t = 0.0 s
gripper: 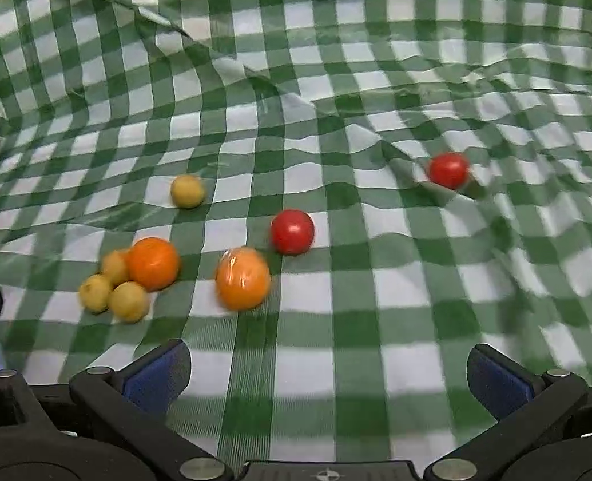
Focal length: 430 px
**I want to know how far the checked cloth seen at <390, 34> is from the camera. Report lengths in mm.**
466 mm

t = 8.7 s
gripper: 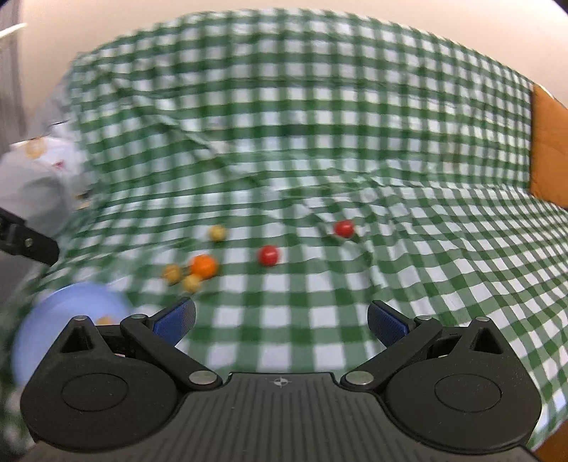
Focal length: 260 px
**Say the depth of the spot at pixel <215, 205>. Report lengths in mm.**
519 mm

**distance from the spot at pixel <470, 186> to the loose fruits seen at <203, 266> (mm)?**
708 mm

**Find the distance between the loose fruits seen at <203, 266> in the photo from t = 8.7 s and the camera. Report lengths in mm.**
364 mm

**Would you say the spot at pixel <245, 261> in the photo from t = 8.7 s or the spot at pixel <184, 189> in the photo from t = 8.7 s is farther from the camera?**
the spot at pixel <184, 189> in the photo from t = 8.7 s

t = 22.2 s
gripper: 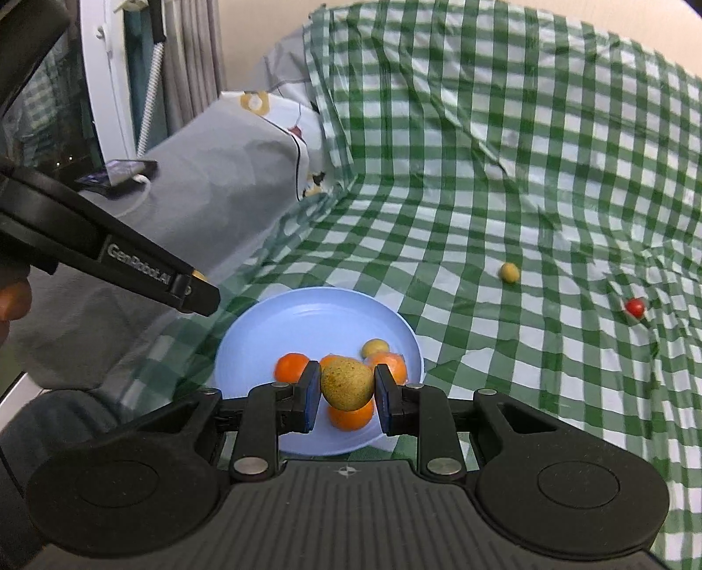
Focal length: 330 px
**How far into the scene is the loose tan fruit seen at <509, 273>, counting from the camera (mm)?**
411 mm

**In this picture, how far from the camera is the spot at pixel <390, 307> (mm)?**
353 mm

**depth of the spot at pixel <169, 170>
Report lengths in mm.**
356 mm

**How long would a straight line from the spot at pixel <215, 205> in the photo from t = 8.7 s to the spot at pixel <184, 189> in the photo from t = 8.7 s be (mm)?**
97 mm

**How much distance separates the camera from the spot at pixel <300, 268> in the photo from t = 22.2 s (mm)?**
402 mm

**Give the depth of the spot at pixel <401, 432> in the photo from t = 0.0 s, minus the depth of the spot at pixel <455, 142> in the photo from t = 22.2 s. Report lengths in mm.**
-338 mm

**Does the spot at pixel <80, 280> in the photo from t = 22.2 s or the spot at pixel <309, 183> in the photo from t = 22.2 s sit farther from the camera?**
the spot at pixel <309, 183> in the photo from t = 22.2 s

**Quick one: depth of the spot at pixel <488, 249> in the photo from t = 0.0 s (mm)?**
273 mm

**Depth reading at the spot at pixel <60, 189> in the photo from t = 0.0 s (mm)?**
389 mm

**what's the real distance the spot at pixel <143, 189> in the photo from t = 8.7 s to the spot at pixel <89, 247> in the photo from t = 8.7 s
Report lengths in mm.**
206 mm

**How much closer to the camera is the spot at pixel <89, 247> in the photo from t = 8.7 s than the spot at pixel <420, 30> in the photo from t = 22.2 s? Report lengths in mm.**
64 mm

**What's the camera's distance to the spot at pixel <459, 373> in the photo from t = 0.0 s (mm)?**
215 mm

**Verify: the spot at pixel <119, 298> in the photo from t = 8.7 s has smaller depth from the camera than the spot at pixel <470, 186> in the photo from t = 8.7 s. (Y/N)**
Y

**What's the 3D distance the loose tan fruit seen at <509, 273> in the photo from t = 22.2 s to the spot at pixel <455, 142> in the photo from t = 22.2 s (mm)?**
278 mm

